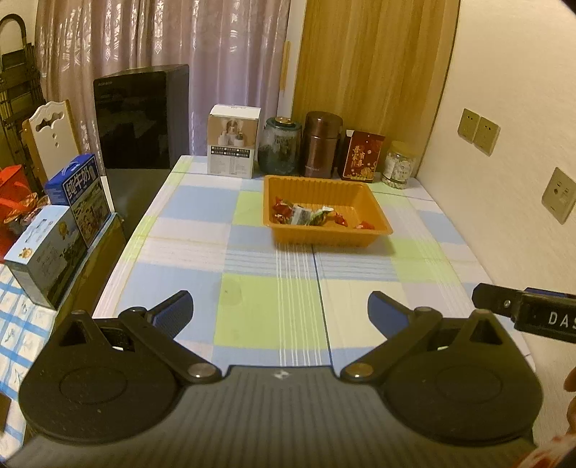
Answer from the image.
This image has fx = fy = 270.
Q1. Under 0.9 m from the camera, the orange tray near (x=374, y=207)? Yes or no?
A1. yes

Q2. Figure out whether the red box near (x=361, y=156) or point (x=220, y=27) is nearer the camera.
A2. the red box near (x=361, y=156)

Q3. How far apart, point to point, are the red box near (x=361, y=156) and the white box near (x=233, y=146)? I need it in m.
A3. 0.377 m

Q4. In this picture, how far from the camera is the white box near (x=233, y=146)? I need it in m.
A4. 0.699 m

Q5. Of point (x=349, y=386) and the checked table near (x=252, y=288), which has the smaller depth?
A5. point (x=349, y=386)

